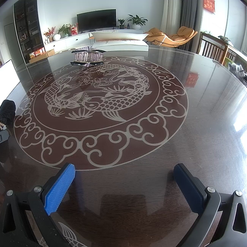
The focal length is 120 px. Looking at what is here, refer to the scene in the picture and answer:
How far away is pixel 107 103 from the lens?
172mm

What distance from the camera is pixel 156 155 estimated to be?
4.67 inches

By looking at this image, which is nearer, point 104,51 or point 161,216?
point 161,216

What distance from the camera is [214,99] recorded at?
0.190 meters

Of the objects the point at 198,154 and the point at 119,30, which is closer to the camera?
the point at 198,154

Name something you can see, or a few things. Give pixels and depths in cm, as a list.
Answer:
- bow (89, 57): 24.2 cm
- flat white box (119, 42): 35.2 cm

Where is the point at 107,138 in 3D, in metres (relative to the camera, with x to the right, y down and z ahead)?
(-0.018, 0.017, 0.132)

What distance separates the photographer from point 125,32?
1.974 metres

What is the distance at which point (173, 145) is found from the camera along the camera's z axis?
12.6cm

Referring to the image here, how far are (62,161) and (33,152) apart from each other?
0.051 m

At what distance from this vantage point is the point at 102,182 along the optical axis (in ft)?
0.331

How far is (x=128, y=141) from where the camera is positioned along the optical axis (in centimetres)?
13.0

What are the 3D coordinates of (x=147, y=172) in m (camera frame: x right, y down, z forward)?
(0.024, 0.048, 0.107)

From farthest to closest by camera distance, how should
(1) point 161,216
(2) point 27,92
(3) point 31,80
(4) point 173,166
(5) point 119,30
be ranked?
(5) point 119,30
(3) point 31,80
(2) point 27,92
(4) point 173,166
(1) point 161,216

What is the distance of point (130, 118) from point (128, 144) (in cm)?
3.9

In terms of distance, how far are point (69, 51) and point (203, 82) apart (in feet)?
1.747

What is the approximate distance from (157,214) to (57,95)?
0.234 meters

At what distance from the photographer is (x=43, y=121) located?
0.151 meters
